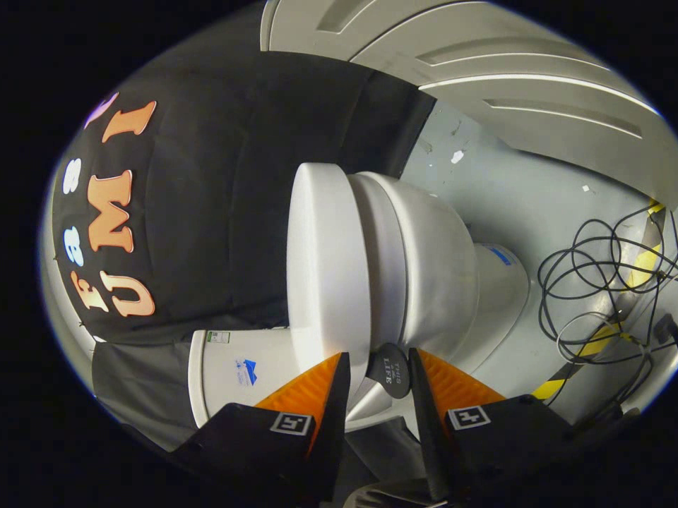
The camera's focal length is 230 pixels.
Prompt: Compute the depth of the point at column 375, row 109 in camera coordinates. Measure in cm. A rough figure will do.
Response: roughly 93 cm

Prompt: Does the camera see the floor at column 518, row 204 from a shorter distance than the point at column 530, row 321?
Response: no

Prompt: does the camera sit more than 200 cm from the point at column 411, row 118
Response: no

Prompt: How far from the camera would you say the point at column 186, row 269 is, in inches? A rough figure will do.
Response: roughly 40 in

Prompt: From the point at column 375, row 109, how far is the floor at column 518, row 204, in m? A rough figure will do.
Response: roughly 0.95 m

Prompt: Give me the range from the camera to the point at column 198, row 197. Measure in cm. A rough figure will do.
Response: roughly 86 cm

